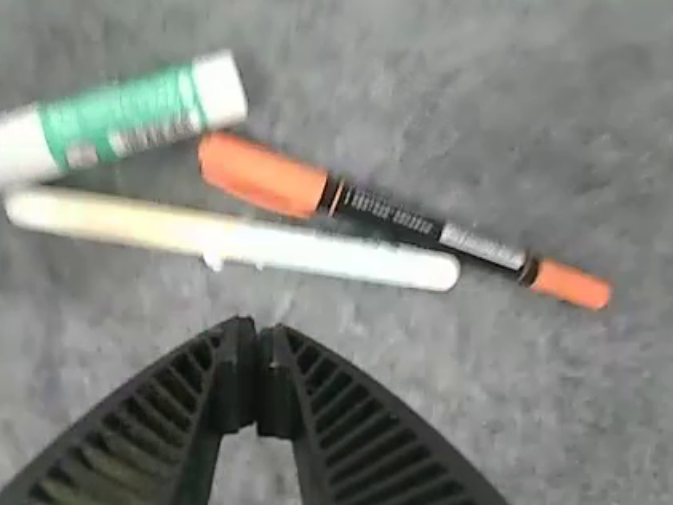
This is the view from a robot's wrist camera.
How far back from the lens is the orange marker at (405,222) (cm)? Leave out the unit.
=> 23.8
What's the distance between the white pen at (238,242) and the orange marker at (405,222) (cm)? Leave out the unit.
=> 5.4
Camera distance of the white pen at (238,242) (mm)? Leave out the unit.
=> 233
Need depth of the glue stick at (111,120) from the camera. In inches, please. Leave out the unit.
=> 8.4
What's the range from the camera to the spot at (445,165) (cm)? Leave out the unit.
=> 24.0
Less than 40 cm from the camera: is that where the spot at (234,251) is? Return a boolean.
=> True
